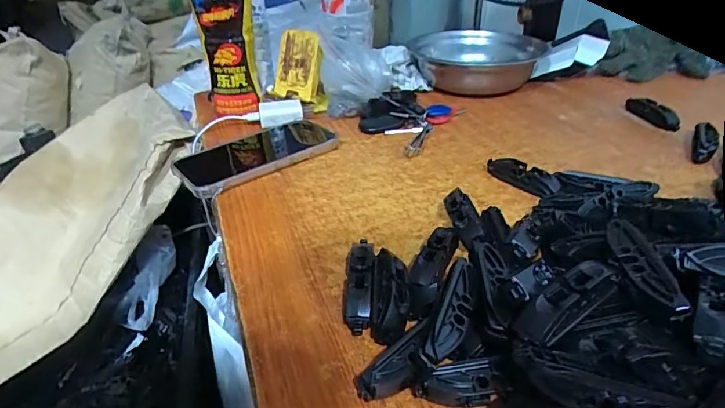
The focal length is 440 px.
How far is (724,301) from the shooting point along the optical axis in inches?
8.27

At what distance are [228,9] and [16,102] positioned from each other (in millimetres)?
1072

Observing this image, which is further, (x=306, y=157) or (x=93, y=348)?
(x=93, y=348)

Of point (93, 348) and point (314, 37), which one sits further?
point (93, 348)

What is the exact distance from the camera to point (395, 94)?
0.58 m

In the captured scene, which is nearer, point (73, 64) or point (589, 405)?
point (589, 405)

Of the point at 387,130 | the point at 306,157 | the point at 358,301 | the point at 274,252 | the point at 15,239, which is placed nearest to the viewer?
the point at 358,301

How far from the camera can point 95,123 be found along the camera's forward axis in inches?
30.43

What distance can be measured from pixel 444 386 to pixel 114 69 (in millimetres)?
1340

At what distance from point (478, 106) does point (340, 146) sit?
211 millimetres

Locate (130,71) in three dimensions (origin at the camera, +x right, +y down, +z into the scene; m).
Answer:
(-0.676, -0.386, 1.285)

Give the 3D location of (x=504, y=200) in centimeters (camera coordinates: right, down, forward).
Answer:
(12.8, -0.3, 40.0)

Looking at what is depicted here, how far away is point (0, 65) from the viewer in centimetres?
118.3

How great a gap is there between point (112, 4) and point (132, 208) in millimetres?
1453

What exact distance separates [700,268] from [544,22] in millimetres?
754

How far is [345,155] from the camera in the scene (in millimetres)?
487

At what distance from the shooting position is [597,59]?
2.089 ft

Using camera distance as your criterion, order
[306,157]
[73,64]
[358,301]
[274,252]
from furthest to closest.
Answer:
[73,64] → [306,157] → [274,252] → [358,301]

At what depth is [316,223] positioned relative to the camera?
1.238 feet

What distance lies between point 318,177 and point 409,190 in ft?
0.31

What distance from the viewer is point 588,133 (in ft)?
1.67

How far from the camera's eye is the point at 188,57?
1.29m

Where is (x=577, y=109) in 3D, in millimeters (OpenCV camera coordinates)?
(275, -121, 564)
